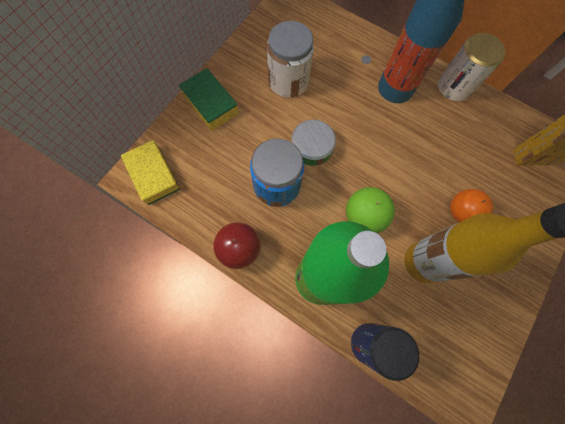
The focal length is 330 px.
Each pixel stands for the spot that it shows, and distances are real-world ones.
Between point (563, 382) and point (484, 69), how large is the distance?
4.974 ft

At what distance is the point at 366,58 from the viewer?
2.310ft

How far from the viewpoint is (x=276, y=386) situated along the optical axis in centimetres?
135.8

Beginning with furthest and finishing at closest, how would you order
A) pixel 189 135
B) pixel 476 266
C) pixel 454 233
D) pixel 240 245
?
1. pixel 189 135
2. pixel 240 245
3. pixel 454 233
4. pixel 476 266

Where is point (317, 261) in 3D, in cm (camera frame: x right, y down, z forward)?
(3.6, 5.1, 33.3)

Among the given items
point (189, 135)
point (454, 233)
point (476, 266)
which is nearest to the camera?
point (476, 266)

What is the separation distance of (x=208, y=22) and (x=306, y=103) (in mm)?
374

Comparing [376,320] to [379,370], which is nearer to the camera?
[379,370]

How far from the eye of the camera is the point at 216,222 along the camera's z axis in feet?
1.961

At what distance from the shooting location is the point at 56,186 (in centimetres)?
158.3

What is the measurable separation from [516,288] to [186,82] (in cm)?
71.9

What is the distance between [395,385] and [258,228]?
346 millimetres

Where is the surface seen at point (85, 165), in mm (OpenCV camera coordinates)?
(-441, -103, 727)

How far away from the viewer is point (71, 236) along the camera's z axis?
4.976ft

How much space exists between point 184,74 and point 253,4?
4.525 ft

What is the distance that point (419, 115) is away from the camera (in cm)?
67.0

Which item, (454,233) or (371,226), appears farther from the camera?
(371,226)

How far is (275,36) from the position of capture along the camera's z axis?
57.4 cm

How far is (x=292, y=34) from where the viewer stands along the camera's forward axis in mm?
576

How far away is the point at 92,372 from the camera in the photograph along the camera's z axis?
1359 mm

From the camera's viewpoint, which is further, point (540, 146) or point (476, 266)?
point (540, 146)

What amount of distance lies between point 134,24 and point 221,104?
0.231 metres

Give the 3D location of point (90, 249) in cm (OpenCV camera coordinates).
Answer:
(-88.5, 17.3, 150.1)
